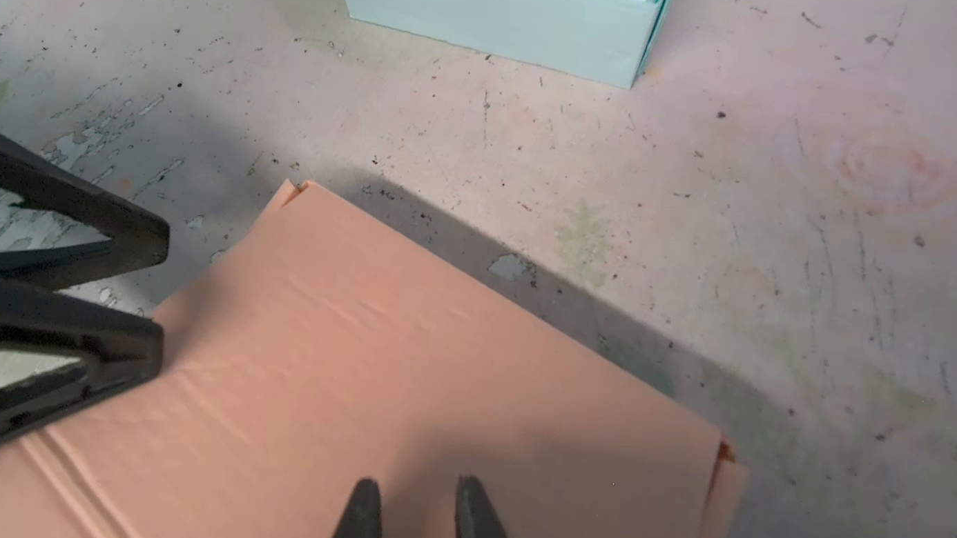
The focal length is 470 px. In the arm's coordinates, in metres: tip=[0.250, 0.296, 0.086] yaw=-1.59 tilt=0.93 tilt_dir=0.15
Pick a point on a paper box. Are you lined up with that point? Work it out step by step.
Paper box: at (351, 364)
Going straight down, the gripper lands at: (415, 500)
Offset right in the picture: about -0.018 m
Offset up in the picture: about 0.030 m
Picture right, in the arm's axes = (cos(yaw), sin(yaw)) = (cos(-1.59), sin(-1.59)) = (-0.019, -1.000)
Picture up, in the arm's axes = (-sin(yaw), cos(yaw)) = (1.000, -0.019)
Move = offset right * picture right + offset up * picture up = -0.018 * (-0.019, -1.000) + 0.030 * (1.000, -0.019) = (0.030, 0.017) m
Target = tip + move = (0.250, 0.296) + (0.030, 0.017) = (0.280, 0.313) m
Length of the move = sqrt(0.030^2 + 0.017^2) = 0.034 m
Lined up (within 0.02 m)? 0.034 >= 0.02, so no
